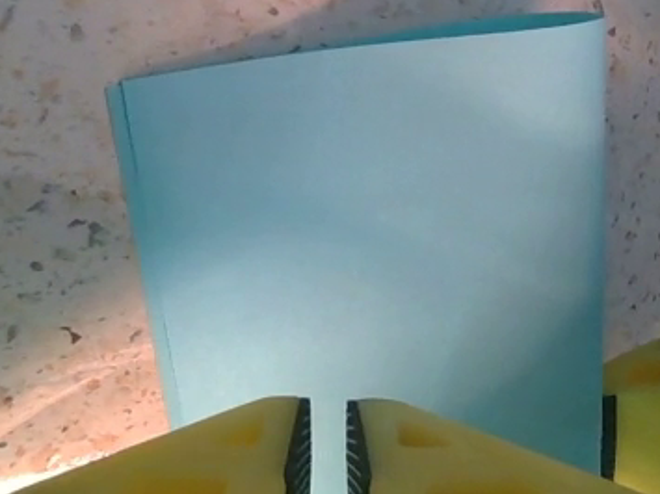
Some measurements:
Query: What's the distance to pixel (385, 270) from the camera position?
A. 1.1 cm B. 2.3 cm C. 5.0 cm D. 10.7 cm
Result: D
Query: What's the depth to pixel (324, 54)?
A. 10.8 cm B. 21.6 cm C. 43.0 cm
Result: A
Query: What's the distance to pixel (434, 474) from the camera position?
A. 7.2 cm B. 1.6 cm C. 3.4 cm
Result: A
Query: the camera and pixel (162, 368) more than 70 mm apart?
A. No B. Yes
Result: B
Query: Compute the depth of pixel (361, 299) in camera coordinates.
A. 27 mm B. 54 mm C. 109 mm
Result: C
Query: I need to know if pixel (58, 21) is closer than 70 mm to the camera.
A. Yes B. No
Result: B
